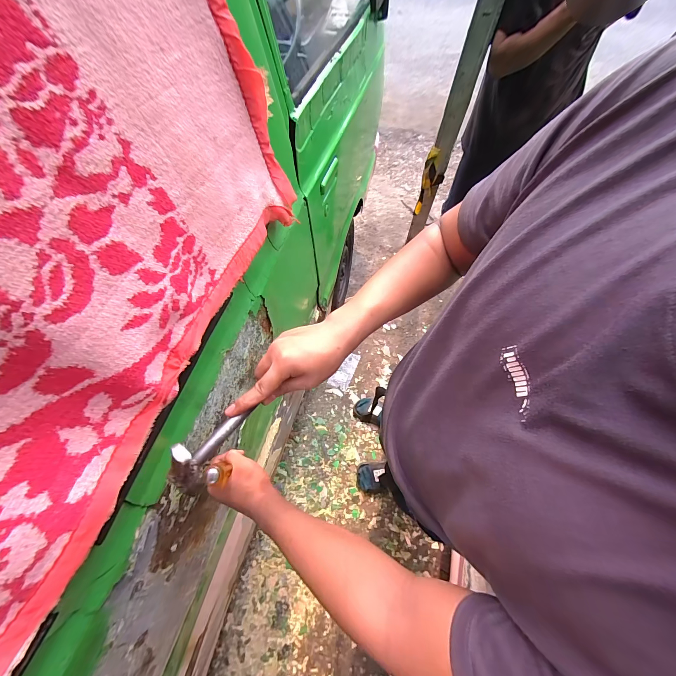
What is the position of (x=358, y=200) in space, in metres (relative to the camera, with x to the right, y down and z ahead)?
(0.086, -0.595, 1.254)

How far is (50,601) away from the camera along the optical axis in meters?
0.231

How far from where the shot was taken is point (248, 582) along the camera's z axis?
1.070 meters

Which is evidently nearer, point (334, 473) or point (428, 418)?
point (428, 418)

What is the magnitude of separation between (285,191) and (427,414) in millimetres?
407

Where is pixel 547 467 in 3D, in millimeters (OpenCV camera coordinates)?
(123, 76, 170)

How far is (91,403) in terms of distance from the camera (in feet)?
0.849

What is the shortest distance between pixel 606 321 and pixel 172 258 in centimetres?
35.8

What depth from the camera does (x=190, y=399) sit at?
0.378m

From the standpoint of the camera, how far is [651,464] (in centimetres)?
13.3

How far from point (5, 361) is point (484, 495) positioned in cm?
35.3

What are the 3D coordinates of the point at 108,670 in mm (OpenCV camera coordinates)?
(-262, 379, 331)

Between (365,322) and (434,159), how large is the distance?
3.868ft

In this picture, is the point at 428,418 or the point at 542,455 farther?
the point at 428,418

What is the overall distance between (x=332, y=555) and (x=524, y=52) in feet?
4.408

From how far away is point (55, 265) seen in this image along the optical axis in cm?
21.1

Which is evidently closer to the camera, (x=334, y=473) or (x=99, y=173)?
(x=99, y=173)

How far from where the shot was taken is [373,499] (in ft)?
3.964

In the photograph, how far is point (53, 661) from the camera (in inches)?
10.34

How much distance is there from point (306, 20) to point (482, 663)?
5.146ft

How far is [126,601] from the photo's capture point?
340mm

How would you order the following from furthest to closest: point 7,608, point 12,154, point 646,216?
point 7,608 → point 12,154 → point 646,216

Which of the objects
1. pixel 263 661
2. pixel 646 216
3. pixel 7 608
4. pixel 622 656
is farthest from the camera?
pixel 263 661
